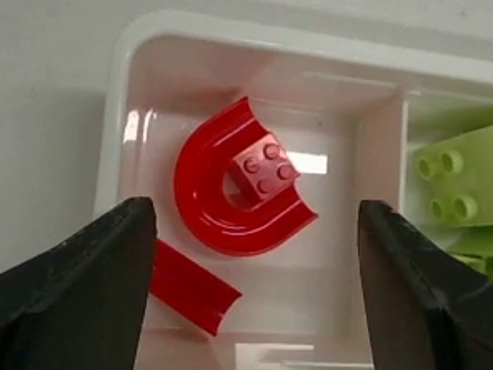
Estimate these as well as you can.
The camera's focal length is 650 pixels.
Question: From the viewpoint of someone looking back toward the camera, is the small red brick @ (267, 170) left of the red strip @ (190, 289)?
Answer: Yes

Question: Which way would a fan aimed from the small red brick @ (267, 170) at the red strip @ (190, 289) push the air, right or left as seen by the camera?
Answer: Left

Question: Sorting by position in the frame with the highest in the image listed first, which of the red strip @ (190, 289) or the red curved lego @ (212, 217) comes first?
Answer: The red curved lego

